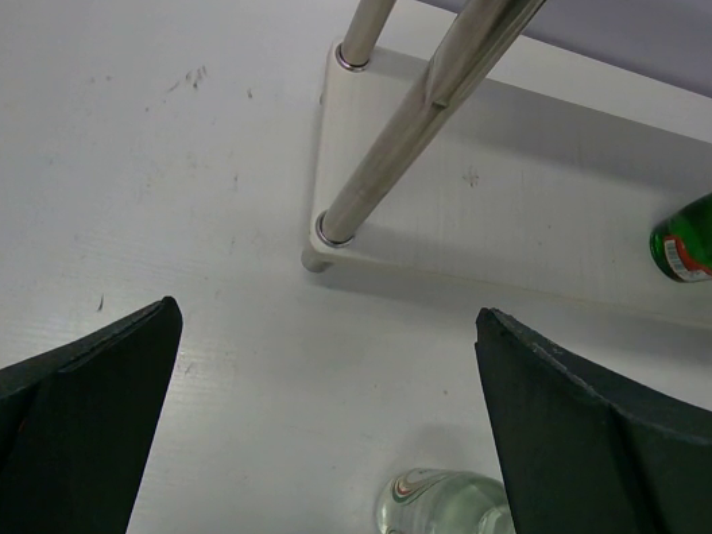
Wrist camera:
Prompt: So how far away from us is pixel column 49, row 506 in this picture?
[A] 8.7 cm
[B] 2.2 cm
[C] 4.4 cm
[D] 1.1 cm
Response: [A] 8.7 cm

Prompt: So how far away from us is pixel column 70, row 291 in this picture?
[A] 21.9 cm
[B] 37.5 cm
Response: [B] 37.5 cm

Prompt: So how far away from us is pixel column 364, row 264 in this picture?
[A] 27.3 cm
[B] 38.8 cm
[C] 19.3 cm
Response: [B] 38.8 cm

